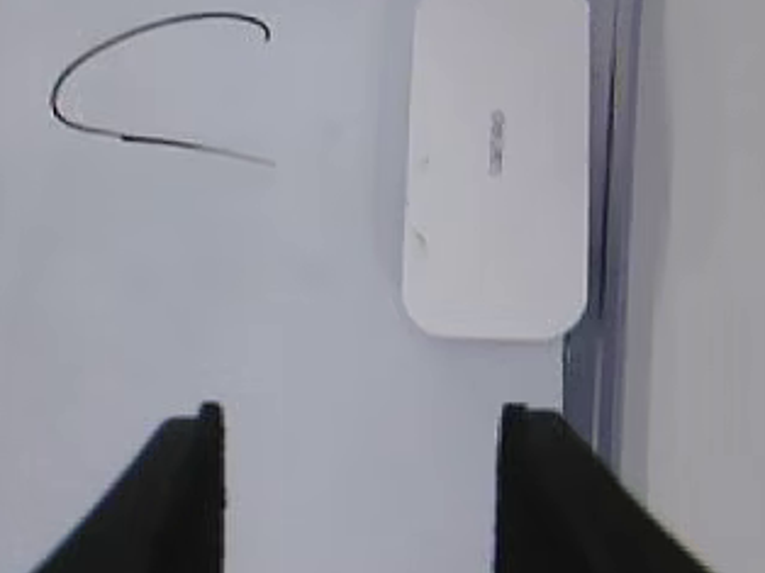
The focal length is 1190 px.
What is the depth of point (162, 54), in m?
0.46
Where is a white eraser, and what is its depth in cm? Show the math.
Pixel: (495, 235)
Opposite edges: (410, 155), (587, 161)
Size in pixels = √((587 - 410)² + (161 - 155)²) = 177 px
Actual size ≈ 6.0 cm
Distance = focal length · actual size / size in pixels = 1190 · 6.0 / 177 = 40.3 cm
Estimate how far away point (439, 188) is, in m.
0.40
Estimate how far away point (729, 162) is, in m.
0.43
